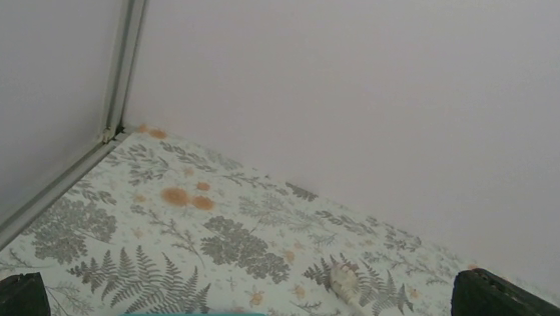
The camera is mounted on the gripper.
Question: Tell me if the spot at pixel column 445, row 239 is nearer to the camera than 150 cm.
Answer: Yes.

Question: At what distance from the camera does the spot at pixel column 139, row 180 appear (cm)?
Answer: About 60.4 cm.

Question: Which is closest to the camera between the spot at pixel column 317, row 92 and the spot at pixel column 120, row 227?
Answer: The spot at pixel column 120, row 227.

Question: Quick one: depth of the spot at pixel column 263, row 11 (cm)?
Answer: About 61.6 cm.

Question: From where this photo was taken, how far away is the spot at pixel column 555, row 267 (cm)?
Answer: About 73.2 cm.

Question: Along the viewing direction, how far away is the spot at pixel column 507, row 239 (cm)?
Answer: About 72.4 cm.

